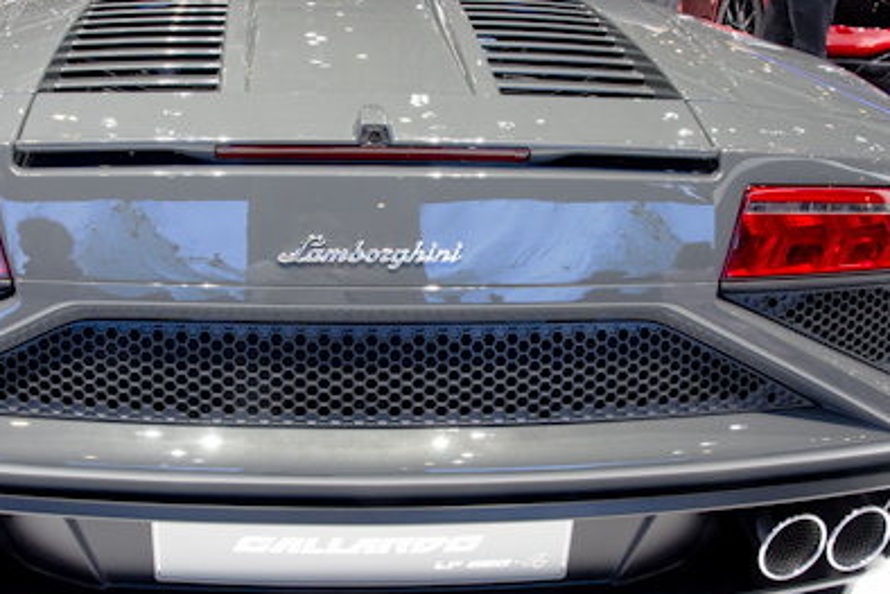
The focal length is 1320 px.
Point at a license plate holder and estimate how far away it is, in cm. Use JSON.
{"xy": [360, 552], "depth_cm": 192.5}
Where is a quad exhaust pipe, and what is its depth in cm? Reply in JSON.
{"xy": [818, 543], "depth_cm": 204.0}
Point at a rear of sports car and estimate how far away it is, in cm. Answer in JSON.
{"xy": [342, 312], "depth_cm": 189.8}
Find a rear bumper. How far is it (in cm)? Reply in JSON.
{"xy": [120, 547], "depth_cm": 196.0}
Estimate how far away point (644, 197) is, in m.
1.909
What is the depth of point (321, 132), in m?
1.908
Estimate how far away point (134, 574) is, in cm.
199.5
